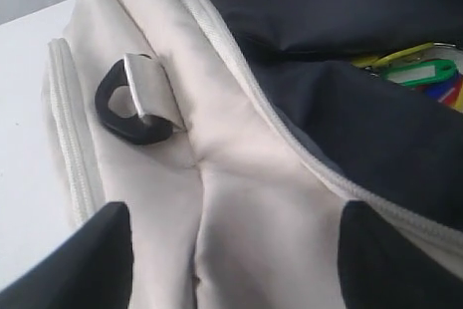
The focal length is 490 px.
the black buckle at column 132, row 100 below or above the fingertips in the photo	Above.
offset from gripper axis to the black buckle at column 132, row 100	4.1 cm to the left / 0.3 cm up.
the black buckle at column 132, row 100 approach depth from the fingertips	8.9 cm.
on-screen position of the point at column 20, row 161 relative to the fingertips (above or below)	Above.
